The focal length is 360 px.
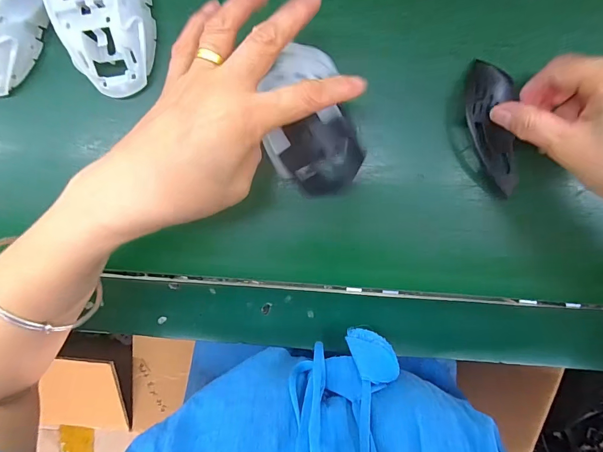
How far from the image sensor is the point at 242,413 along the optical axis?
21.2cm

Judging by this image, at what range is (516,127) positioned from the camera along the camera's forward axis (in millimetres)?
241

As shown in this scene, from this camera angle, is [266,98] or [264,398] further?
[264,398]

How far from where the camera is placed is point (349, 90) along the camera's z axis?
20.9 cm

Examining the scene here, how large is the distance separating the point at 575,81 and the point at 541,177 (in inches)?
3.15

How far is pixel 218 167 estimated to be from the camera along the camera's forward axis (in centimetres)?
18.0

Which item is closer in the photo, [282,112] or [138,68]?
[282,112]

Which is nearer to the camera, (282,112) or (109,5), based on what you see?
(282,112)

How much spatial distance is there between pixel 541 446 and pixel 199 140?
2.323 ft

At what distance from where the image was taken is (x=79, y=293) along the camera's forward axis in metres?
0.210

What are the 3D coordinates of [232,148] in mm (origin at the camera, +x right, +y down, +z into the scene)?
(-35, -39, 181)

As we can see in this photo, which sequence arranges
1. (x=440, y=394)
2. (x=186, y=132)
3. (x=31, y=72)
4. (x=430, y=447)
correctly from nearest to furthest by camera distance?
(x=186, y=132)
(x=430, y=447)
(x=440, y=394)
(x=31, y=72)

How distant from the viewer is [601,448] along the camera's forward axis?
2.007ft

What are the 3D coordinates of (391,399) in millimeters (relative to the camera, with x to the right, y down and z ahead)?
(59, 115, 236)

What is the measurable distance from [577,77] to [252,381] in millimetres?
276

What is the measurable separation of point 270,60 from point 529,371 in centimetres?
46.0

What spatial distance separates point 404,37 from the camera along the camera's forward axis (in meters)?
0.273

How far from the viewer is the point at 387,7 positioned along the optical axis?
0.881 feet

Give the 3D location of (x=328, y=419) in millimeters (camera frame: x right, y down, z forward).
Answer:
(16, 117, 215)

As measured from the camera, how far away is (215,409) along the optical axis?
0.218 m

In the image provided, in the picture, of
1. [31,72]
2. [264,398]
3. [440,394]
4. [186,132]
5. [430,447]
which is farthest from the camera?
[31,72]

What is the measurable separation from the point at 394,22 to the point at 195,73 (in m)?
0.164

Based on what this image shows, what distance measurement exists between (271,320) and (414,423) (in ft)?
0.423
